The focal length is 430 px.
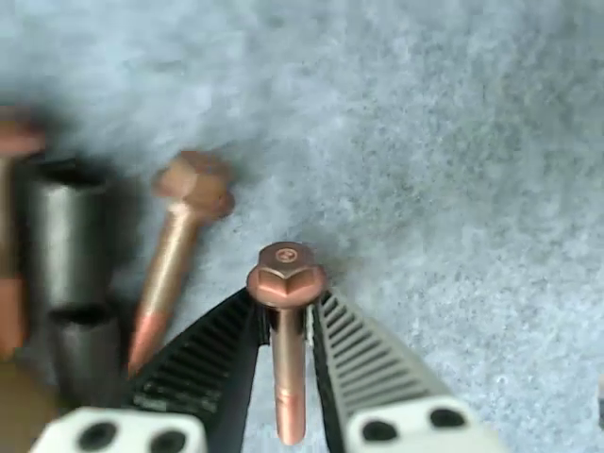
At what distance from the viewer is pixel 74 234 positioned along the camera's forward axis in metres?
0.100

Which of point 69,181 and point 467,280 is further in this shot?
point 467,280

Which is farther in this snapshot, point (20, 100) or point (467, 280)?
point (467, 280)

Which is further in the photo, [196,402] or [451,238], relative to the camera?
[451,238]

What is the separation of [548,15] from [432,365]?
11.9 cm

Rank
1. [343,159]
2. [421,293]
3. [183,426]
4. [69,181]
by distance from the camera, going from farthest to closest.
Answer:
[421,293] → [343,159] → [69,181] → [183,426]

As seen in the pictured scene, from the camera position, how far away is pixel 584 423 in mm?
196

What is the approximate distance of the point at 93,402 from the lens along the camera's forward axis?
12.5 cm

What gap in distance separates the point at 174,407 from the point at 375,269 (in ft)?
0.242

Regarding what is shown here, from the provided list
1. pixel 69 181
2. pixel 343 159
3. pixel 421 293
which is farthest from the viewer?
pixel 421 293

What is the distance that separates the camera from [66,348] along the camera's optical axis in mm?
113

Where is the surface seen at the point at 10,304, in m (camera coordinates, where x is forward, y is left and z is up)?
(0.114, 0.078, -0.021)

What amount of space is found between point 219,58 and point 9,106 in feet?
0.157

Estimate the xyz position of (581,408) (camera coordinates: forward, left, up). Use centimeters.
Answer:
(19.0, -12.5, -8.2)

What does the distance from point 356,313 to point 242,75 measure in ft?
0.214

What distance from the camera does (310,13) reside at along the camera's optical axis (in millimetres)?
97

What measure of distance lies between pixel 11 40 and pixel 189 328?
7.4 cm

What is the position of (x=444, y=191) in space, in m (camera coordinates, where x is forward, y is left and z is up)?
(0.125, -0.042, 0.010)

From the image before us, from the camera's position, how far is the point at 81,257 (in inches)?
4.11

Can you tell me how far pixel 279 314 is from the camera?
0.114 metres

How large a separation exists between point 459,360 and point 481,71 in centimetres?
10.5

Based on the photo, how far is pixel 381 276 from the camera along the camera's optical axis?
0.448 ft

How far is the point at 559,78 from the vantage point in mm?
115
